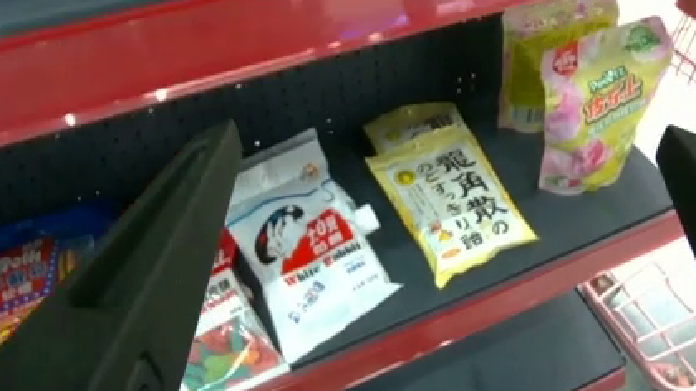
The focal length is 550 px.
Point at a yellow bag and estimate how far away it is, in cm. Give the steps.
Pixel: (436, 176)
Endpoints: (406, 225), (495, 173)
Apparent span = √((495 - 406)² + (225 - 173)²) = 103 px
Physical span ≈ 12.9 cm
Depth = focal length × physical span / apparent span = 550 × 12.9 / 103 = 68.9 cm
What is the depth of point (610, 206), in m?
0.667
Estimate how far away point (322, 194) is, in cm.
62.0
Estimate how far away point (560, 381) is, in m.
0.916
